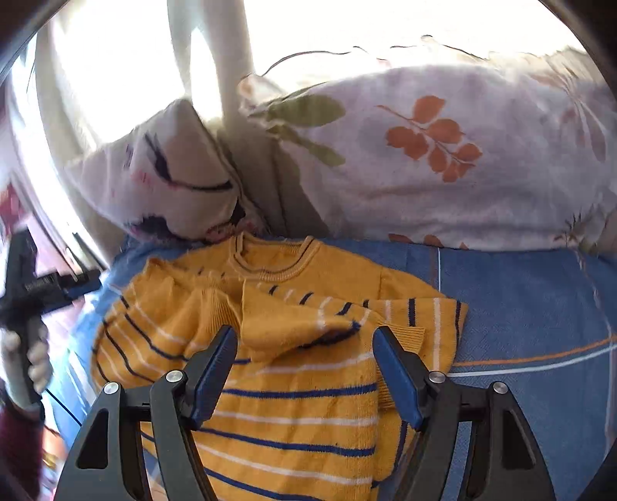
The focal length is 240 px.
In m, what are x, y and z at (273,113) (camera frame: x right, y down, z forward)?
(-0.032, -0.156, 0.205)

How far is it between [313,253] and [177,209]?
0.641 feet

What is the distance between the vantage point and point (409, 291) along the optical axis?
0.21 metres

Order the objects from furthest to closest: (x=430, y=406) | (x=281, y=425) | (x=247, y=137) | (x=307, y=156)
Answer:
1. (x=247, y=137)
2. (x=307, y=156)
3. (x=281, y=425)
4. (x=430, y=406)

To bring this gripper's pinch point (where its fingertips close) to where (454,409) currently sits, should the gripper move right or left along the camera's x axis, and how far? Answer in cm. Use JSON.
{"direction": "right", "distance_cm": 4.4}

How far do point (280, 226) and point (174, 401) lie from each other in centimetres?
37.1

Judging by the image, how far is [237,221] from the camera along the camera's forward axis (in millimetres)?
346

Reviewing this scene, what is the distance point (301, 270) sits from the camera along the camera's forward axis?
0.28m

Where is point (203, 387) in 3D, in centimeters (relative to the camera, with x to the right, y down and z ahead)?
(-3.5, 4.3, 6.9)

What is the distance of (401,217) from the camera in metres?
0.26

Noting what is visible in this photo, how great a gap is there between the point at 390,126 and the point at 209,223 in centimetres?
27.2

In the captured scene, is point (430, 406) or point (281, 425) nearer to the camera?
point (430, 406)

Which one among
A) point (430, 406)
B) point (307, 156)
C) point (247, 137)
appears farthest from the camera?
point (247, 137)

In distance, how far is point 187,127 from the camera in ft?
0.61

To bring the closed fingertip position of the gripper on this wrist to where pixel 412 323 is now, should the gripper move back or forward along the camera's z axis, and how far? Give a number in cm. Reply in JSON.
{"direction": "forward", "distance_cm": 5.7}

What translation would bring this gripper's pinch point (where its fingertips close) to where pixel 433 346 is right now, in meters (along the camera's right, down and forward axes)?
(0.101, 0.028, 0.031)

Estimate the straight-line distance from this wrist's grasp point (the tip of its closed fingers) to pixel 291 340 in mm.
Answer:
60

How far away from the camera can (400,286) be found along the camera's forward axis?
0.22 metres

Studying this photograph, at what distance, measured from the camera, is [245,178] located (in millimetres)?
332

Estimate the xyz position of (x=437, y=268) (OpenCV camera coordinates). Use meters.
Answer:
(0.146, 0.003, 0.231)

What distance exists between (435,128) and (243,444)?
0.32 meters

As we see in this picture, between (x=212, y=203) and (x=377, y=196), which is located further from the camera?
(x=212, y=203)

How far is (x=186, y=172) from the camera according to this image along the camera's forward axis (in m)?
0.23

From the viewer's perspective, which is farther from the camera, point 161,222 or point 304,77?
point 161,222

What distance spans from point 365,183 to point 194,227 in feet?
0.82

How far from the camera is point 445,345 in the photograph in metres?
0.16

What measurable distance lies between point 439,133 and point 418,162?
0.04 metres
